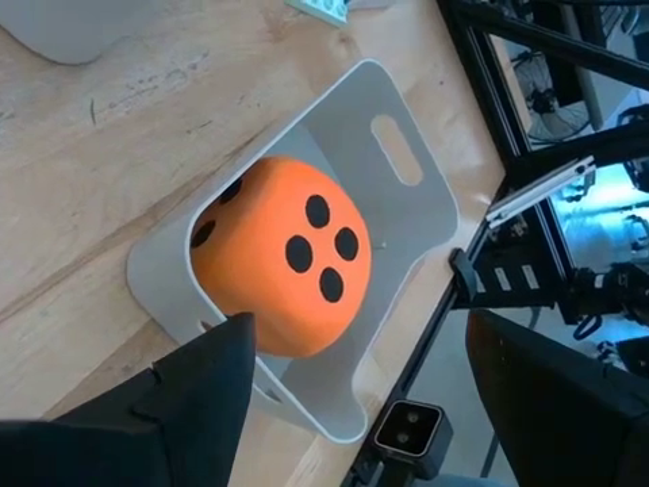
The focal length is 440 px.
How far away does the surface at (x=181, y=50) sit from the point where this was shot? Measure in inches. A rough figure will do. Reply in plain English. Roughly 10 inches from the viewpoint.
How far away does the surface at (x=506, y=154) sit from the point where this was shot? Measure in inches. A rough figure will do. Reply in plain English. Roughly 23 inches from the viewpoint.
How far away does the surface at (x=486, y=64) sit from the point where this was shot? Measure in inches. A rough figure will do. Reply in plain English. Roughly 22 inches from the viewpoint.
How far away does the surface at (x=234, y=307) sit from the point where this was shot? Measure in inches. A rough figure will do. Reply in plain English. Roughly 8 inches from the viewpoint.
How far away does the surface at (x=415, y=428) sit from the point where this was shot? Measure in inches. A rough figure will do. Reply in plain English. Roughly 12 inches from the viewpoint.
